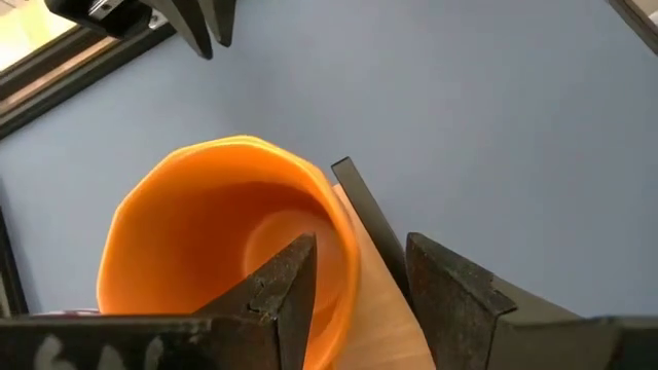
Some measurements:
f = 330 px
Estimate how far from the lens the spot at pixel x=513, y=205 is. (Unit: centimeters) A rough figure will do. approx. 32 centimeters
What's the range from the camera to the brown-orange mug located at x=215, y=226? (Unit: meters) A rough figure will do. approx. 0.15 meters
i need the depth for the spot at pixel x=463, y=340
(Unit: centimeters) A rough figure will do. approx. 7 centimeters
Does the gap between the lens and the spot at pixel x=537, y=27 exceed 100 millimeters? yes
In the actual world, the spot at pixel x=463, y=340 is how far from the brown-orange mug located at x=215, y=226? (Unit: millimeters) approx. 117 millimeters
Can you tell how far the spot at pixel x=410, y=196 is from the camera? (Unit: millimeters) approx. 335 millimeters
